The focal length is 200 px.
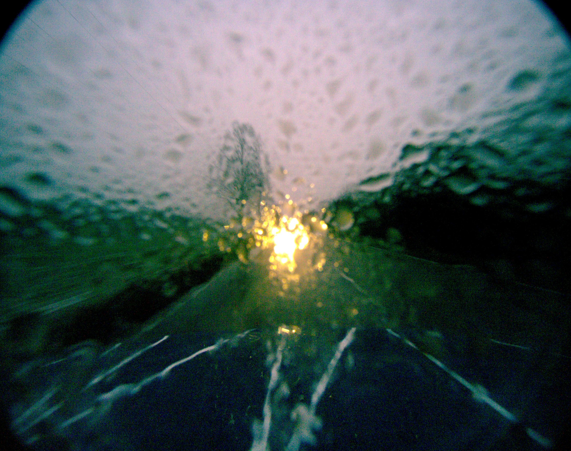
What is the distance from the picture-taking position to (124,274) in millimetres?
12455

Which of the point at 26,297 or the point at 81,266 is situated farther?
the point at 81,266

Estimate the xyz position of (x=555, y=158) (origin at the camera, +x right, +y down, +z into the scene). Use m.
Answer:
(13.65, -3.50, 10.18)

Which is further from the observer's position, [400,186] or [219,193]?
[400,186]

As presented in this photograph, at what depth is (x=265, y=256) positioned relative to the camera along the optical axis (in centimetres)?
1104

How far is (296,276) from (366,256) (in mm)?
9696

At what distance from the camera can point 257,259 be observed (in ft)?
33.5

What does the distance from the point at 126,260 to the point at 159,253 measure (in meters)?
4.32

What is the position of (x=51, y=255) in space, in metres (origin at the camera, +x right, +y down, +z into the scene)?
(-27.52, 3.21, 23.44)

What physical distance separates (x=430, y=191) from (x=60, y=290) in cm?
2625

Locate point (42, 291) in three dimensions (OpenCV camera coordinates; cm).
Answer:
(-1230, 321, 1011)

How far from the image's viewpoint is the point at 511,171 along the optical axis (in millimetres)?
11438

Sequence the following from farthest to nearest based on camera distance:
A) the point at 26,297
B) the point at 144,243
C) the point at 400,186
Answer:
the point at 144,243 > the point at 400,186 > the point at 26,297

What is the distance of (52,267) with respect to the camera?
16.4 meters

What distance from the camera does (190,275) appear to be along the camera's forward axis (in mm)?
6776

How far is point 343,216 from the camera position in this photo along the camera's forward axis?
1397 inches

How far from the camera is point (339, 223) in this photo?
4112cm

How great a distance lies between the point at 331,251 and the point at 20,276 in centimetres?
2076

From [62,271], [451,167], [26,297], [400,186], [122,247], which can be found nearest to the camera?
[26,297]

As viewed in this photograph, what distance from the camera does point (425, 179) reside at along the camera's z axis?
63.6 feet

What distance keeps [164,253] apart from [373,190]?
29.5m

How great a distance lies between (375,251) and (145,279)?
1299 centimetres
